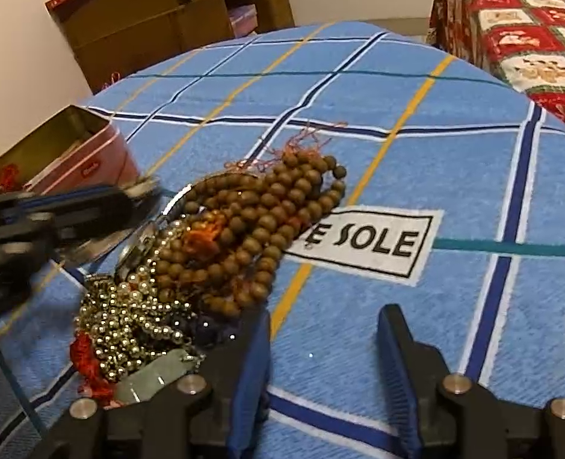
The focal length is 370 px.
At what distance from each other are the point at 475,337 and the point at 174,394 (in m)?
0.090

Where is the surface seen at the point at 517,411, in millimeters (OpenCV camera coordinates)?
(54, 43, 65)

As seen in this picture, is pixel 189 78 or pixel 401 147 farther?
pixel 189 78

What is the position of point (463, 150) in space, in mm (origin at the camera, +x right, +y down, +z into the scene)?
(89, -39, 165)

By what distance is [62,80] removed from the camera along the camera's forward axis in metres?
1.224

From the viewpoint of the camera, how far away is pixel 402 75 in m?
0.249

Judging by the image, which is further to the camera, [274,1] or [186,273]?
[274,1]

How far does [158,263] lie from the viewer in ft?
0.543

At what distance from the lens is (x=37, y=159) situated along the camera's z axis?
32.2 centimetres

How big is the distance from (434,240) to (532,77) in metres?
0.238

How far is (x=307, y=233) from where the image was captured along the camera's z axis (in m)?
0.173

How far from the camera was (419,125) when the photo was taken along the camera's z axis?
0.197m

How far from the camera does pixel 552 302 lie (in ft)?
0.311

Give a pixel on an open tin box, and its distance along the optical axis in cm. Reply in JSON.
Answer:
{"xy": [89, 154], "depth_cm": 23.1}

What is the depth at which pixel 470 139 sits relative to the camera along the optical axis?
167 mm

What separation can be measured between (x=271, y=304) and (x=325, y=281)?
0.025 metres

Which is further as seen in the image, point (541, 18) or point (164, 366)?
point (541, 18)
